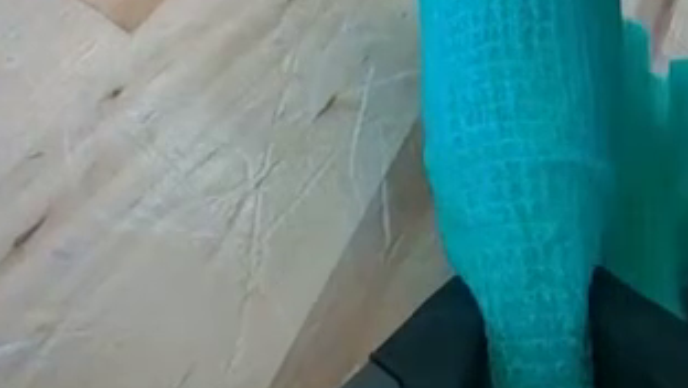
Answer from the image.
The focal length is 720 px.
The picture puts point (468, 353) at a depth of 7.5 cm.
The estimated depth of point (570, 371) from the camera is 8.4 cm.
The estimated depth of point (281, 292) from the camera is 11.0 cm.
